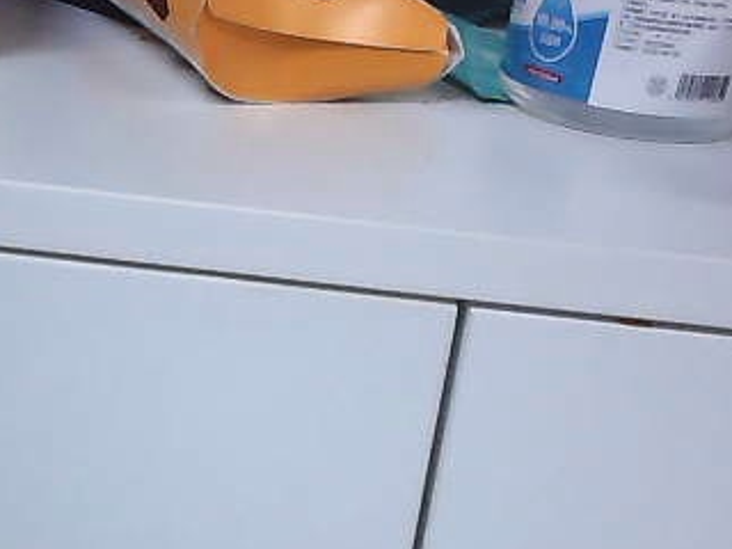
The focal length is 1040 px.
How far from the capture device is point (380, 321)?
0.266 m

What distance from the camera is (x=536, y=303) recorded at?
26.3cm

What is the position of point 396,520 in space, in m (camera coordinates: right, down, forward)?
(0.009, 0.069, 0.290)

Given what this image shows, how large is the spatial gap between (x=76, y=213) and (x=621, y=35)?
176 millimetres

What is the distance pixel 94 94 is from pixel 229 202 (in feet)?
0.320

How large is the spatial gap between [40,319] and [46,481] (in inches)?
2.04

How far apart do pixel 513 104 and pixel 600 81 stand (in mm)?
38

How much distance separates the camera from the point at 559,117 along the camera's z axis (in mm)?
353

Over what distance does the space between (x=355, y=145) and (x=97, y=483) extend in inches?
4.88

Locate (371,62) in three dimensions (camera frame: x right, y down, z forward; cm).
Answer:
(0.1, -6.7, 34.2)

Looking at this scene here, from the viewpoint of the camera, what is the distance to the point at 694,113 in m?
0.343

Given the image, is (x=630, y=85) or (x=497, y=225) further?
(x=630, y=85)

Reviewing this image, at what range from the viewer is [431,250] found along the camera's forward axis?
0.258 m

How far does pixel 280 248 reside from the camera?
25.8 centimetres

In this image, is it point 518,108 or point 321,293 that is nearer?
point 321,293

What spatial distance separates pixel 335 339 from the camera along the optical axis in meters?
0.268

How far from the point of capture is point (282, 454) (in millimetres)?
282

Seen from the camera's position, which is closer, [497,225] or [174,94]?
[497,225]

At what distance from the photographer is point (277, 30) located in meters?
0.324

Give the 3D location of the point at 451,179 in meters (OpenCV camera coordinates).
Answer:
(0.023, -0.026, 0.292)

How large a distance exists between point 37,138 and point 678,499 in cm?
20.0
